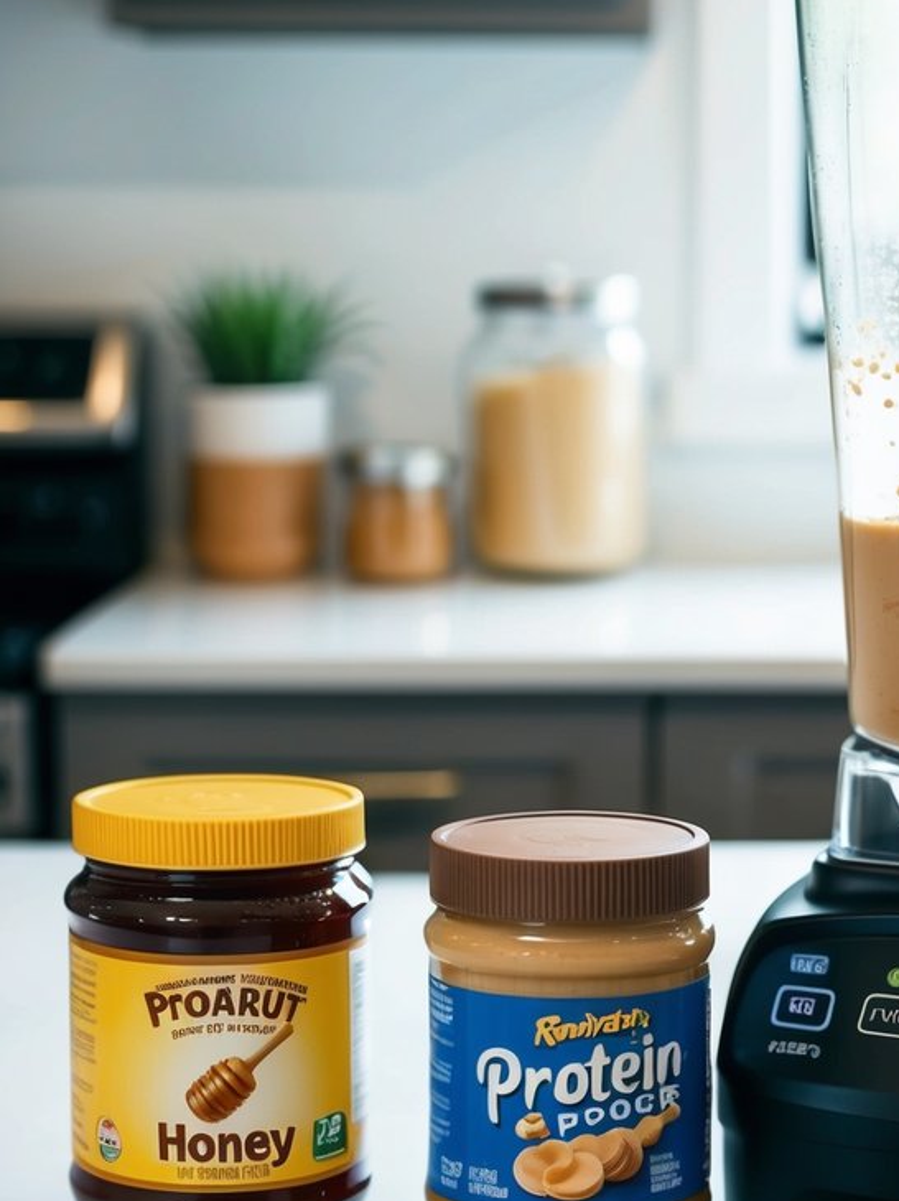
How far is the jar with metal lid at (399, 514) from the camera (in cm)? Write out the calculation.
Edge pixels: (399, 443), (399, 584)
Actual span ≈ 15.3 cm
Span in pixels = 584 - 443 = 141 px
Focal length ≈ 2250 px
Depth = focal length · actual span / span in pixels = 2250 · 15.3 / 141 = 244.1 cm
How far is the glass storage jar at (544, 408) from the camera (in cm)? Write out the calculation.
Edge pixels: (552, 280), (558, 578)
Actual span ≈ 32.4 cm
Span in pixels = √((558 - 552)² + (578 - 280)²) = 298 px
Depth = focal length · actual span / span in pixels = 2250 · 32.4 / 298 = 244.6 cm
